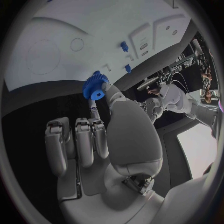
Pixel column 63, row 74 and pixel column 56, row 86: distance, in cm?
4.8

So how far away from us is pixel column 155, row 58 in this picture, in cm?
22.7

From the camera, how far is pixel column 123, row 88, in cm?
58.5

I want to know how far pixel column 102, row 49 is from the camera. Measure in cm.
10.8

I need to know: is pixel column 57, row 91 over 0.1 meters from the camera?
Yes

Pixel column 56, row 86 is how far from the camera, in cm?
13.0

